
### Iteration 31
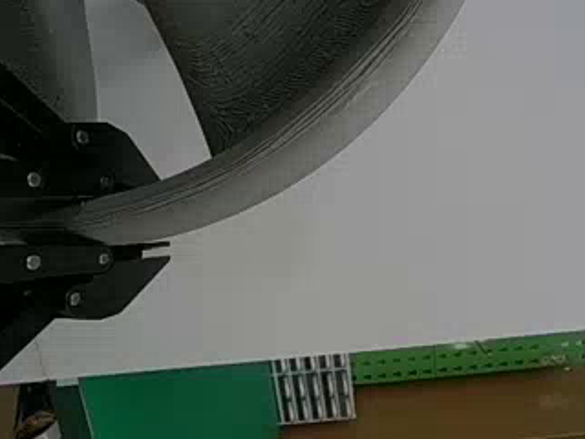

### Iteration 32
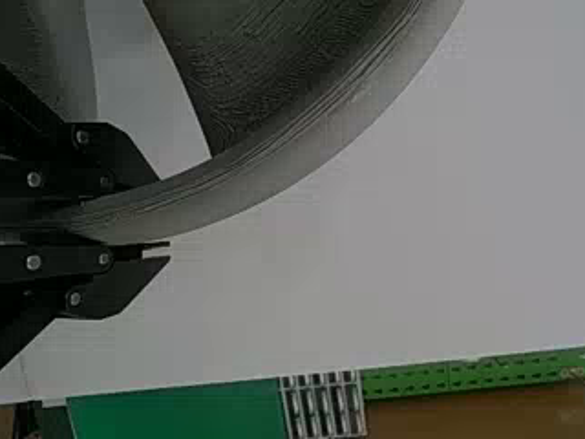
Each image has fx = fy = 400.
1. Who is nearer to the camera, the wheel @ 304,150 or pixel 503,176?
Should be the wheel @ 304,150.
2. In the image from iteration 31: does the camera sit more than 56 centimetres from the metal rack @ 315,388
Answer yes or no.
Yes
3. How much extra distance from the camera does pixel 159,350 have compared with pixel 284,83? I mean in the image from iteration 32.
About 19.4 centimetres further away.
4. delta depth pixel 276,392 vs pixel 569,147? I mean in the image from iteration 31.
Something like 87.1 centimetres.
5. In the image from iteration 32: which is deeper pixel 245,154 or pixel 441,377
I'd go with pixel 441,377.
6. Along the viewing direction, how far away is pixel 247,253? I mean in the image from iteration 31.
That's 32.7 centimetres.
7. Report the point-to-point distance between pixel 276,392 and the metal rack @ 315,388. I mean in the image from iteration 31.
I get 11.3 centimetres.
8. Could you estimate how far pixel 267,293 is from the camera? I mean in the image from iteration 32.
Looks like 29.7 centimetres.
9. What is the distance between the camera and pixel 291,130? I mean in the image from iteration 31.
Close to 9.8 centimetres.
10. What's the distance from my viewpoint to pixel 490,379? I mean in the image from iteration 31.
The depth is 121.2 centimetres.
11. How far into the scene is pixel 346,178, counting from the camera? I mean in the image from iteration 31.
About 30.6 centimetres.
